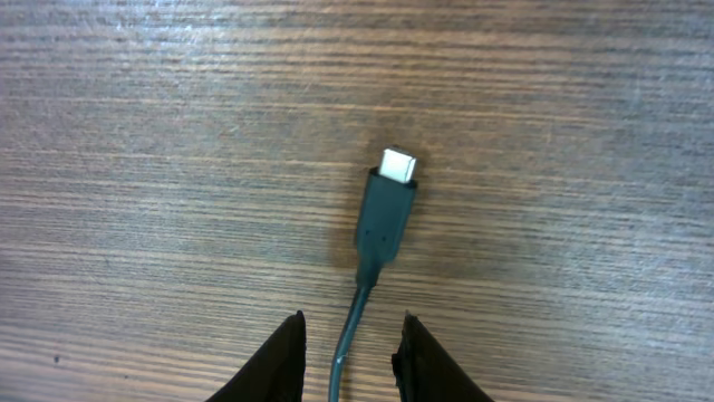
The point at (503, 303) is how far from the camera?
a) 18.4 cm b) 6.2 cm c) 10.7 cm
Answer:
c
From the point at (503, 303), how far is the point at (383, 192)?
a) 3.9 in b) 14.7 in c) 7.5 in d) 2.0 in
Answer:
d
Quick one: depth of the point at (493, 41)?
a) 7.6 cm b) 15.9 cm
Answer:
a
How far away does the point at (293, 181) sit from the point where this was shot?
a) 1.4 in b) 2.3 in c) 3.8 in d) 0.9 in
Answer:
c
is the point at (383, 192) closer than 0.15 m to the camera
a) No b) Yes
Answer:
b
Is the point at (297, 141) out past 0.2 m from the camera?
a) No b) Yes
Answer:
a
